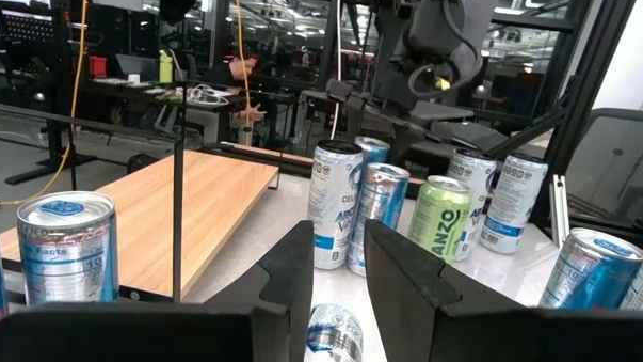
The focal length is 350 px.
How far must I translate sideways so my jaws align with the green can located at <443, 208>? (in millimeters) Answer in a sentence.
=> That's 161 millimetres right.
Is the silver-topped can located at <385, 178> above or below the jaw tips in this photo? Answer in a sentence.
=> The silver-topped can located at <385, 178> appears above the jaw tips in the photo.
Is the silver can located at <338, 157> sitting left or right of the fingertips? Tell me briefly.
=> Right, I think.
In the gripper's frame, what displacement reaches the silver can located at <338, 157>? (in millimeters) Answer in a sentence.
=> It's 26 millimetres right, 58 millimetres down and 266 millimetres forward in the gripper's frame.
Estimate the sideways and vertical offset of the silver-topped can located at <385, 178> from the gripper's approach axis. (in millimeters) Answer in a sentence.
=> Shift 81 millimetres right and 85 millimetres down.
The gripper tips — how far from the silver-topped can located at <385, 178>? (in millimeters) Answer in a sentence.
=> The gap is 297 millimetres.
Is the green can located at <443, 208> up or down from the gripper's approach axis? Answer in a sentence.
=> For pointing at the green can located at <443, 208>, the required vertical shift in the end effector's frame is down.
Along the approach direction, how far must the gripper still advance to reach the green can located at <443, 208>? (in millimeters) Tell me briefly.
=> 291 millimetres from the fingertips.
